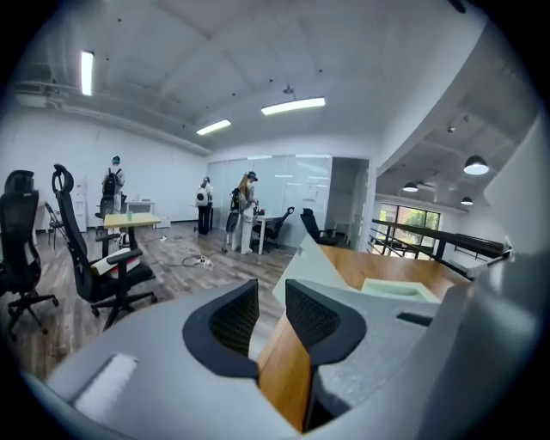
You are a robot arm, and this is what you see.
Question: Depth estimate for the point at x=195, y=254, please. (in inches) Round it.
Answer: 82 in.

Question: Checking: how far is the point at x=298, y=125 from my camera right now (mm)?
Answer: 2988 mm.

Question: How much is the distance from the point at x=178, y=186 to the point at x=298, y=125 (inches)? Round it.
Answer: 167 in.

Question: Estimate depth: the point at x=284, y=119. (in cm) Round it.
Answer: 311 cm.

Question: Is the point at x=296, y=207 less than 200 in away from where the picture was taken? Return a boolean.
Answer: True

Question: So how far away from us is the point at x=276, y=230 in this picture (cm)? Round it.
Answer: 286 cm.

